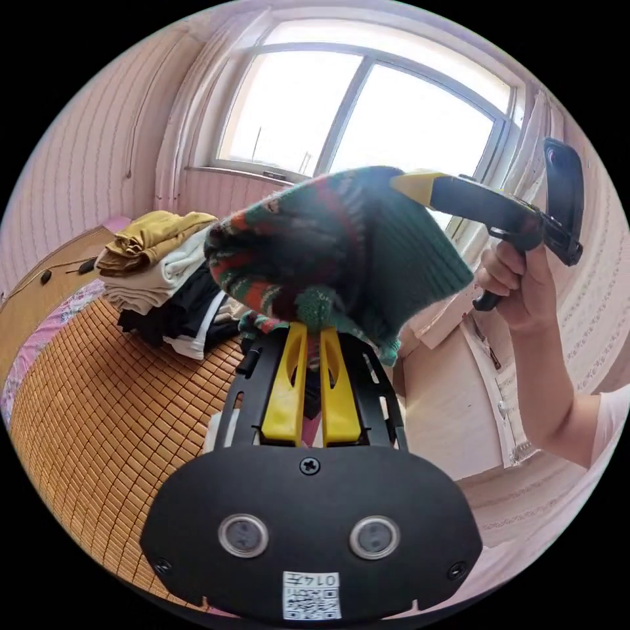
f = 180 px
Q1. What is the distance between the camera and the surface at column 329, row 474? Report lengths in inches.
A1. 1.7in

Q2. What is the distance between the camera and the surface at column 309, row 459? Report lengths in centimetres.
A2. 4.7cm

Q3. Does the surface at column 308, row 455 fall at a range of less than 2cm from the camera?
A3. no

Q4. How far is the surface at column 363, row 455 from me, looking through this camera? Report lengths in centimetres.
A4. 4.7cm

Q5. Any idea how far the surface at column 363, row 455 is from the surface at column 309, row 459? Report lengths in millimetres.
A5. 17mm

